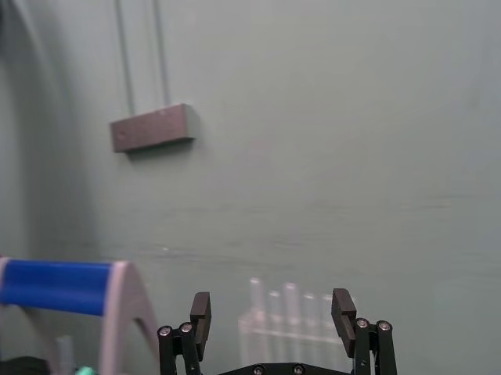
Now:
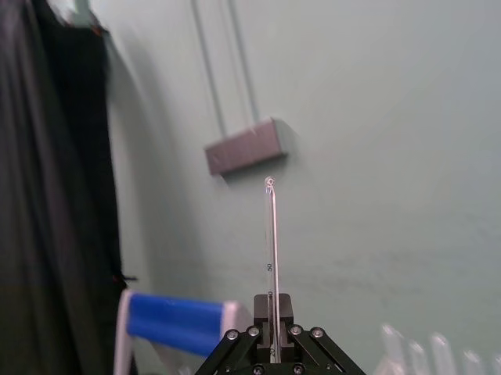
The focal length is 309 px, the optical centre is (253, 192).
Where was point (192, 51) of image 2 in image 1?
[106, 23]
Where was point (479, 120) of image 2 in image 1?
[347, 129]
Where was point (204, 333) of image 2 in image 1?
[90, 292]
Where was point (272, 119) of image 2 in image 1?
[182, 105]
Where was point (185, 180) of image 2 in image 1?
[85, 156]
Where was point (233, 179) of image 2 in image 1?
[137, 157]
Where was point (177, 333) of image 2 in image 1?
[59, 294]
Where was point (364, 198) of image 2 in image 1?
[256, 186]
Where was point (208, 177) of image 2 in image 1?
[111, 154]
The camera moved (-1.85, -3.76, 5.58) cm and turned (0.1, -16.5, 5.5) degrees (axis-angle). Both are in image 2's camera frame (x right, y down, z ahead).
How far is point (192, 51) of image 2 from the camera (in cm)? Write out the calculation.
Match in image 1: (106, 23)
Lens distortion: small
Corrected for the turn = (106, 23) rotated by (-0.1, 16.5, -5.5) degrees = (191, 49)
Parallax in y = 49 − 51 = -2 px, too small to triangulate
Estimated depth ≈ 93.3 cm
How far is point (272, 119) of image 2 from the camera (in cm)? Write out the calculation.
Match in image 1: (182, 105)
Lens distortion: small
Corrected for the turn = (182, 105) rotated by (-0.1, 16.5, -5.5) degrees = (264, 111)
Parallax in x = 264 − 272 = -8 px, too small to triangulate
Estimated depth ≈ 72.6 cm
